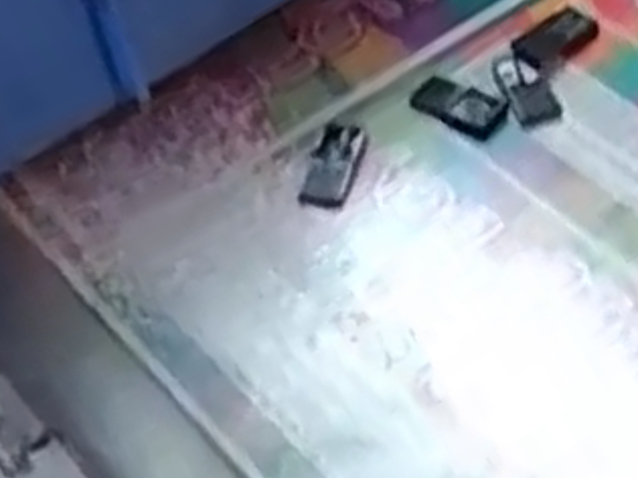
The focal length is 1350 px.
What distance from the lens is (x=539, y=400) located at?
0.321 m

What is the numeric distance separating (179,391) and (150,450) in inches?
0.72

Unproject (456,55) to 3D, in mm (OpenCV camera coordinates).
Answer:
(43, -56, 416)

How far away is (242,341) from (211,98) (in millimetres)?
98

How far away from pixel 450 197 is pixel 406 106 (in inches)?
1.72

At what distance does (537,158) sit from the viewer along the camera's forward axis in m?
0.379

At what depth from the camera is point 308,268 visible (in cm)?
36.5

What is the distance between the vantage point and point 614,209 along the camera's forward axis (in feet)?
1.196

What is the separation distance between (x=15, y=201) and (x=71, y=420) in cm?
8.2

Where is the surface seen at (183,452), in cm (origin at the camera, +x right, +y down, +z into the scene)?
(-3.2, 5.2, 33.2)

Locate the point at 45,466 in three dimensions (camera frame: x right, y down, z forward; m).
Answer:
(-0.066, 0.056, 0.339)

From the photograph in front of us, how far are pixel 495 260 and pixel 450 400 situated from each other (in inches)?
1.80

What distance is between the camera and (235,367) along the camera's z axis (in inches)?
13.69

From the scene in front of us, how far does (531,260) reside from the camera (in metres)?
0.351

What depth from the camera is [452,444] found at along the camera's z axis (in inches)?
12.48

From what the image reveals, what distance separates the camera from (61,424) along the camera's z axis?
34.4cm

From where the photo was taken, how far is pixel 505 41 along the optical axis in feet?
1.363
